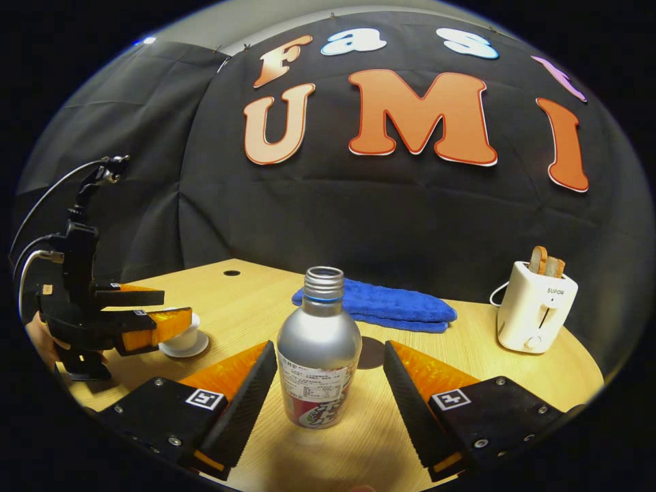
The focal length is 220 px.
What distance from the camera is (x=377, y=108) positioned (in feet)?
1.348

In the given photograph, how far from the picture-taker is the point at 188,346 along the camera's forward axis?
237mm

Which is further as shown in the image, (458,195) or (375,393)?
(458,195)

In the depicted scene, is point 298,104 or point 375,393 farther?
point 298,104

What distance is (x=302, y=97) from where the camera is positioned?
19.00 inches

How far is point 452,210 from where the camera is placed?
40.0cm

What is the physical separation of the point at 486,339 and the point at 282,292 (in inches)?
17.79

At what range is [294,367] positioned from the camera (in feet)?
0.406

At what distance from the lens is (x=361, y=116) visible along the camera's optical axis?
0.431 meters

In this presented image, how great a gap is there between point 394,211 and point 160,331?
0.479 m

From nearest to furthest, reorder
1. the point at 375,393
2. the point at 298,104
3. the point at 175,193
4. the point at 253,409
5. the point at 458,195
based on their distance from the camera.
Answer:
the point at 253,409 → the point at 375,393 → the point at 458,195 → the point at 298,104 → the point at 175,193

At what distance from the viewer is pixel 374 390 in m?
0.216

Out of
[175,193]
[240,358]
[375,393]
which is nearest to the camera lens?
[240,358]

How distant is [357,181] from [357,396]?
1.524 feet

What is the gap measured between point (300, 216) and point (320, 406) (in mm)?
491

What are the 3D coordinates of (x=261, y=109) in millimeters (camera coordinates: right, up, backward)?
(-214, 500, -551)

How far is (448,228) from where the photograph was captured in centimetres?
41.5

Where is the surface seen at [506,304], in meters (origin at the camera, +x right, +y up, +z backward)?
(0.354, -0.128, -0.309)

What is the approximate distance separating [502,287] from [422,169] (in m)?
0.363

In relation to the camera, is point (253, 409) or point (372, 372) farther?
point (372, 372)

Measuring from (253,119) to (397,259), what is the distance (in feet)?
2.118

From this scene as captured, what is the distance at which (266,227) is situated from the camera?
2.008 ft

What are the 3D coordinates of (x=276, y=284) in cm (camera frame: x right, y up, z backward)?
(-12.7, -10.7, -51.9)
